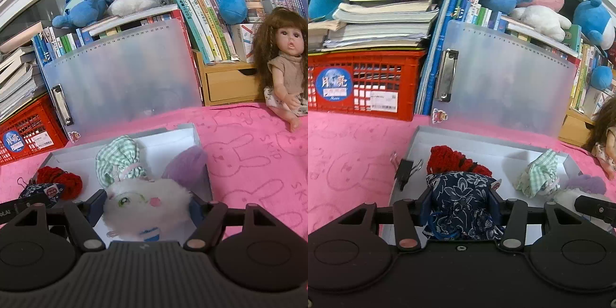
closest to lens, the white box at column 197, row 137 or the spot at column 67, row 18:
the white box at column 197, row 137
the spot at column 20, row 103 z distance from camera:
0.33 m
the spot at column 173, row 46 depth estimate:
0.31 m
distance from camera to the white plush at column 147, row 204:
0.12 m
